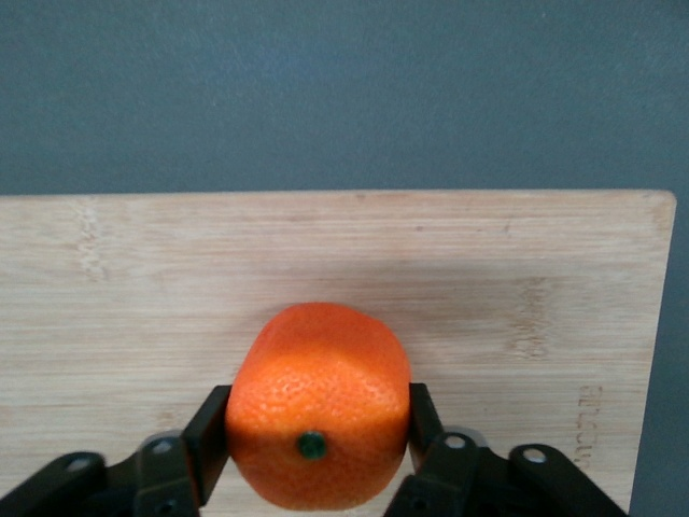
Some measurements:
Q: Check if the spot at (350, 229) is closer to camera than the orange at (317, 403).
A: nope
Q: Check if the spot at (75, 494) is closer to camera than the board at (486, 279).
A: yep
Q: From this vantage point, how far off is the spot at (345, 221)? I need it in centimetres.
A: approximately 16.8 centimetres
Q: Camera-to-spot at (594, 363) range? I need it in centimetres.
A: approximately 18.0 centimetres
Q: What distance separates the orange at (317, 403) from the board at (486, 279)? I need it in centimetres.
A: approximately 8.9 centimetres
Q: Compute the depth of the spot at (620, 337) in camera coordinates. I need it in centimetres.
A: approximately 17.7 centimetres
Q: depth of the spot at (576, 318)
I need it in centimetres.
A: approximately 17.6 centimetres
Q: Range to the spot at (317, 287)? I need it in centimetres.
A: approximately 17.4 centimetres
